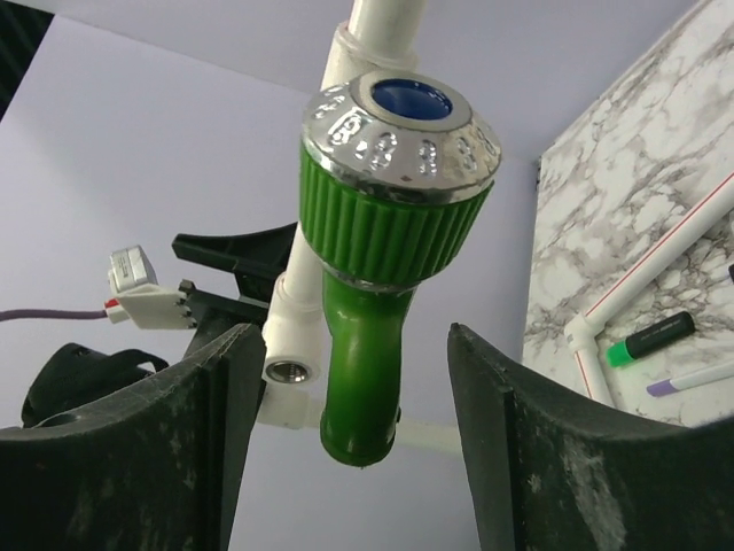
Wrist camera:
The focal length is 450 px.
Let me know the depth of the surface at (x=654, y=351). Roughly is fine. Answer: 475 mm
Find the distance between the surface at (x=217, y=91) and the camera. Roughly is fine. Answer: 809 mm
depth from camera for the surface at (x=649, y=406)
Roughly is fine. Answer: 462 mm
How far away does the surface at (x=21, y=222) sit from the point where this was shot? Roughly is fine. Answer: 670 mm
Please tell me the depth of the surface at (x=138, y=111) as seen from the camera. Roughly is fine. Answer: 763 mm
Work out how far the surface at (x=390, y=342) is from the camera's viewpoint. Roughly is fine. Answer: 102 mm
